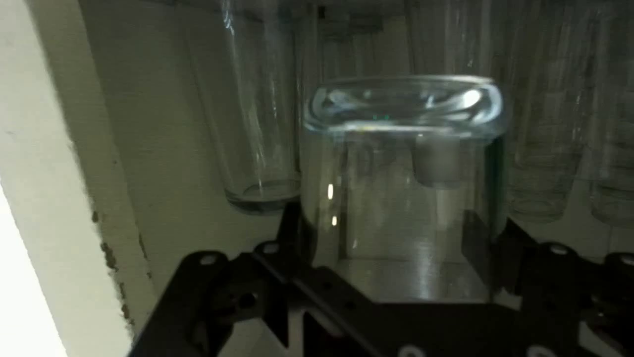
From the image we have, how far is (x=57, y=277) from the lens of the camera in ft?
0.540

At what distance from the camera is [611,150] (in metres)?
0.313

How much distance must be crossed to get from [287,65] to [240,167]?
0.079 meters

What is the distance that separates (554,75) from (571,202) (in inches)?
5.42

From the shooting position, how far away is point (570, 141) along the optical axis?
0.327 meters

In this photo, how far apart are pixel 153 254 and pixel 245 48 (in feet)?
0.461

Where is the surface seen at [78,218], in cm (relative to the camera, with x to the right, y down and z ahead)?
(-9.9, 1.6, 14.9)

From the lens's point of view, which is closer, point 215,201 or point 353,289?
point 353,289

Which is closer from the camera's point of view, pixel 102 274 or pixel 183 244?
pixel 102 274

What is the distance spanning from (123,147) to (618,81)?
0.358 metres

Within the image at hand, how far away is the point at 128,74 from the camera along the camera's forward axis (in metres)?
0.193

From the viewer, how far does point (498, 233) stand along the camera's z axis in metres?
0.140

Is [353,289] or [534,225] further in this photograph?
[534,225]

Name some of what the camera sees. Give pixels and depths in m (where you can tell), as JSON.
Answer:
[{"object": "chipped cream-painted wooden post", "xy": [45, 148], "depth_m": 0.141}, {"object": "transparent glass cup", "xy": [403, 183]}, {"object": "dimmer transparent tumbler", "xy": [542, 128]}, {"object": "tall transparent glass tumbler", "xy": [247, 148]}]

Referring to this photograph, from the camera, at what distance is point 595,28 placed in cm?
28.2

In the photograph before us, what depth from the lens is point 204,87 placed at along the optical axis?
0.243m

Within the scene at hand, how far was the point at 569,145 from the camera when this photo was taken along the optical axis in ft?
1.078

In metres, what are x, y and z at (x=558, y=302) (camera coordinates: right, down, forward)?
(0.057, 0.029, 0.087)
